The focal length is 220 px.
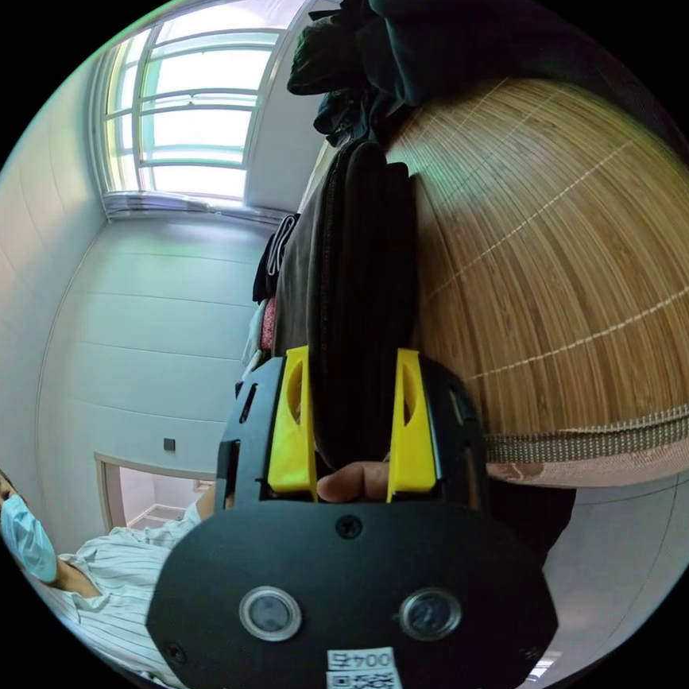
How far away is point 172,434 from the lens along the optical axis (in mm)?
1618

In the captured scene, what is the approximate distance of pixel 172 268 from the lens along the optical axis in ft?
6.945

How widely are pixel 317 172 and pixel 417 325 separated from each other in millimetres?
1407

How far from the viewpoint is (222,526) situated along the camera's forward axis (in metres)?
0.041

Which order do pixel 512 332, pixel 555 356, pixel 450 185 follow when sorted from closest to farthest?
1. pixel 555 356
2. pixel 512 332
3. pixel 450 185

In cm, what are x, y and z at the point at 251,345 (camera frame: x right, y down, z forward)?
(-57.2, -0.1, 130.0)

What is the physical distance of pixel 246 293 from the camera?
7.827ft

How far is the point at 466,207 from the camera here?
141mm

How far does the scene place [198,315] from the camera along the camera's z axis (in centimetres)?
209.0

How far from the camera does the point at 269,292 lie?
50.23 inches

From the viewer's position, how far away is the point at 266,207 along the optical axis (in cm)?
242.1

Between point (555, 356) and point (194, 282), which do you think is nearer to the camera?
point (555, 356)

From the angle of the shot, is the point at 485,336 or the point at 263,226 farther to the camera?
the point at 263,226

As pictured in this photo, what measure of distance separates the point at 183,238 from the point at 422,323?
10.787 ft

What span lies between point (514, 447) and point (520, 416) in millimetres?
18

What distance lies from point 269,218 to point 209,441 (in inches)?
102.54

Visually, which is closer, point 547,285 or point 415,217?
point 547,285

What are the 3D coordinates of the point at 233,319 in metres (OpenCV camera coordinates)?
(-1.201, -0.286, 2.233)

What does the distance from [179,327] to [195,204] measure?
158.6 cm

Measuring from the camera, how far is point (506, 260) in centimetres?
10.8

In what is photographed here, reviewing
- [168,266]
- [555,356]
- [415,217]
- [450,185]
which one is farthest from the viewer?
[168,266]

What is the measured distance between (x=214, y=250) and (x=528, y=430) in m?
3.122

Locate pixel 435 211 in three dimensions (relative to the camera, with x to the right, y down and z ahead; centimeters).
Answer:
(8.3, -12.6, 17.7)
